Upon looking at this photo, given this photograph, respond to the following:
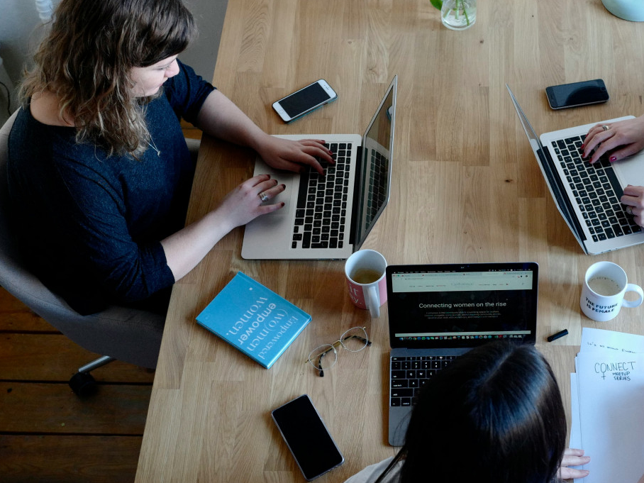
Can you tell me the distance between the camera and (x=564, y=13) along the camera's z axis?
198 centimetres

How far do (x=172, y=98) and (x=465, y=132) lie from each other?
24.9 inches

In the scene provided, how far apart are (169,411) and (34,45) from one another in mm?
1523

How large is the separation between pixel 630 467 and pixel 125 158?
1.07m

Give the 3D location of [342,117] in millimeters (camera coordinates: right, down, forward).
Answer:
(49, -275, 1894)

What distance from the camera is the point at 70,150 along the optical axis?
1582 millimetres

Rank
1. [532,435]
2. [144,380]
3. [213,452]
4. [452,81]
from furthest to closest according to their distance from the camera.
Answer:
[144,380] → [452,81] → [213,452] → [532,435]

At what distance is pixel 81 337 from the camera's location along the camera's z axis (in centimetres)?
188

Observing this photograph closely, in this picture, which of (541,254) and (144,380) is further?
(144,380)

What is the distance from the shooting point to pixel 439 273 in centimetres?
145

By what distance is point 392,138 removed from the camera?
71.2 inches

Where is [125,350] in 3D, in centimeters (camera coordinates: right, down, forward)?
(-41, 23, 189)

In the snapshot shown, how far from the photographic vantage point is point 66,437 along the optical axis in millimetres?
2445

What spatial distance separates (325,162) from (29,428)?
4.06ft

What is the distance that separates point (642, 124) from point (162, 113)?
3.30 feet

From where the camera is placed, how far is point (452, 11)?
199 cm

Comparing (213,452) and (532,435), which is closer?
(532,435)

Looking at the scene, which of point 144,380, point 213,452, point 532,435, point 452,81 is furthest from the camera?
point 144,380

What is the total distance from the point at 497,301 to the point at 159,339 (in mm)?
716

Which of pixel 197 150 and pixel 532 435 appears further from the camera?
pixel 197 150

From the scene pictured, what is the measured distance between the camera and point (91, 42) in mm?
1517

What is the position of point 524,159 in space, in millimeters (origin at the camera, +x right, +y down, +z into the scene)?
(429, -173, 1761)

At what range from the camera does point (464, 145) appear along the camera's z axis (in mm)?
1802
